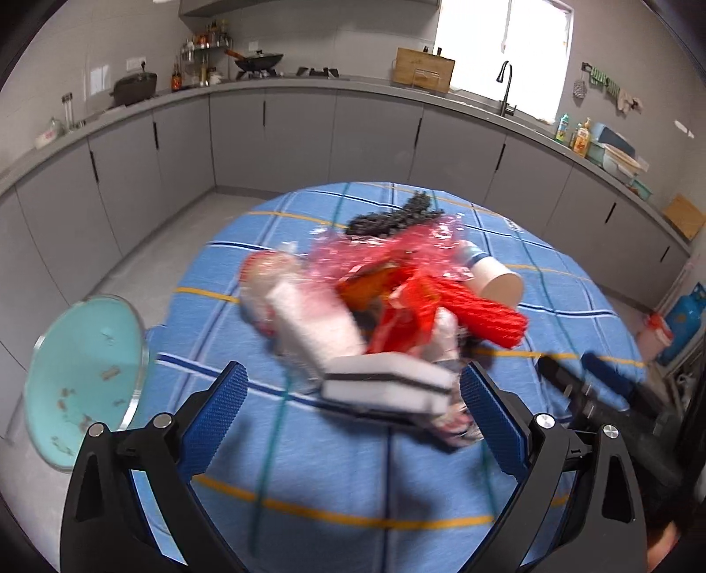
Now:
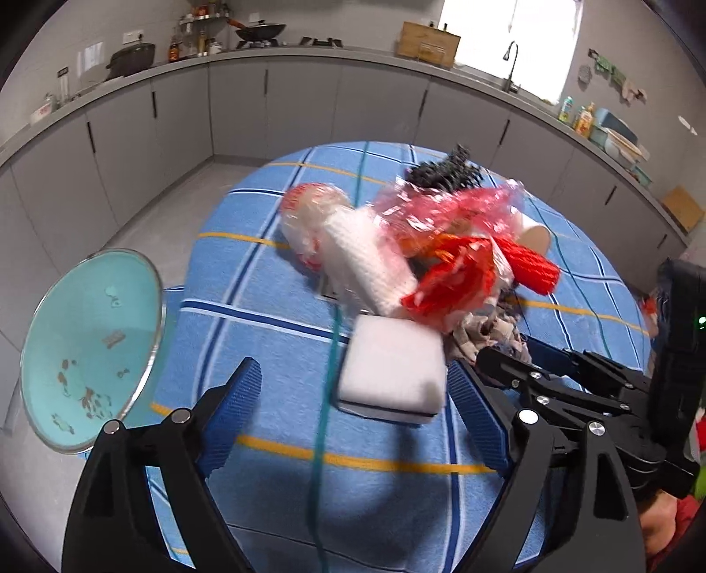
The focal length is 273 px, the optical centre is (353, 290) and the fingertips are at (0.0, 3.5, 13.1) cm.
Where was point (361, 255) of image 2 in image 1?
[305, 325]
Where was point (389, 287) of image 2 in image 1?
[336, 354]
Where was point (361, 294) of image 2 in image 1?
[308, 361]
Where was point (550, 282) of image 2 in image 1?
[513, 337]
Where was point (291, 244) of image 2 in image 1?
[248, 311]
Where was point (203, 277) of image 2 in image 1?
[175, 333]
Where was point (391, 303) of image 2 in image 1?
[338, 369]
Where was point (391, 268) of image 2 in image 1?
[337, 336]
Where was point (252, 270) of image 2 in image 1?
[218, 328]
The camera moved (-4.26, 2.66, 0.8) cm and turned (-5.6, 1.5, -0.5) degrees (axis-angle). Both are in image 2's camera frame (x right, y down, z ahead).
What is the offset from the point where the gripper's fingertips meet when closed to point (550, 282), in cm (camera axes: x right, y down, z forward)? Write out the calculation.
Match in image 1: (513, 337)
Lens distortion: too large to triangulate
Estimated depth ≈ 19.0 cm
Right of the camera ≈ 16.9 cm
Down from the camera ≈ -0.7 cm
Offset = (right, down, depth) − fingertips = (16.9, -0.7, 19.0) − (0.0, 3.5, 13.1) = (16.9, -4.2, 5.9) cm
Between the fingers? no
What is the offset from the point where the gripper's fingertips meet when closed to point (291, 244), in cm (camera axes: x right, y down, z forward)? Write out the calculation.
Match in image 1: (248, 311)
Lens distortion: too large to triangulate
Estimated depth ≈ 20.0 cm
Right of the camera = (x − centre x) × depth / focal length = (291 − 353) × 20.0 / 273 = -4.5 cm
Down from the camera = (y − centre y) × depth / focal length = (244 − 290) × 20.0 / 273 = -3.4 cm
Offset = (right, down, depth) − fingertips = (-4.5, -3.4, 20.0) − (0.0, 3.5, 13.1) = (-4.5, -6.9, 6.9) cm
Between the fingers? no
